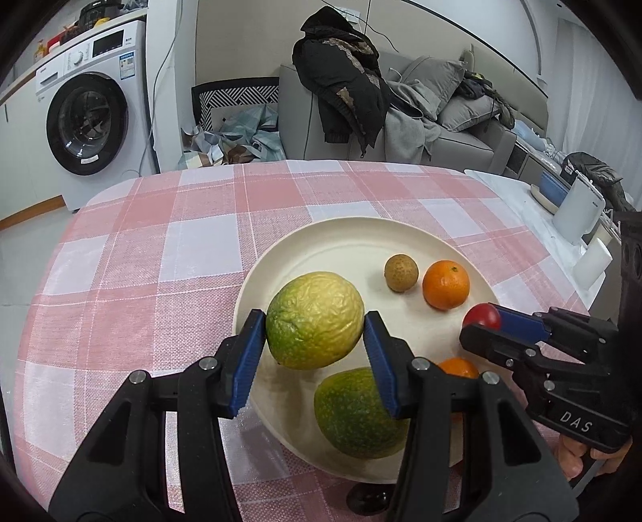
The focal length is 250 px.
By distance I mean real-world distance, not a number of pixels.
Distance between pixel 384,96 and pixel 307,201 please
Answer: ~78.3 centimeters.
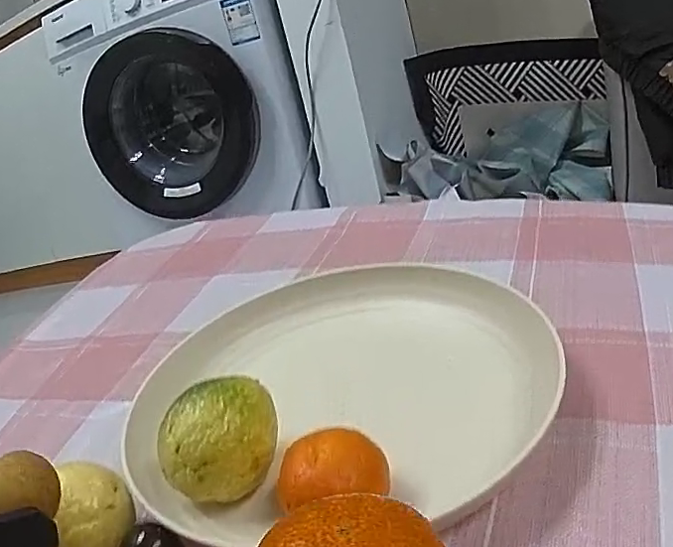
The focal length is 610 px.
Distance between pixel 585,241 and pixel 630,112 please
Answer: ~59.7 centimeters.
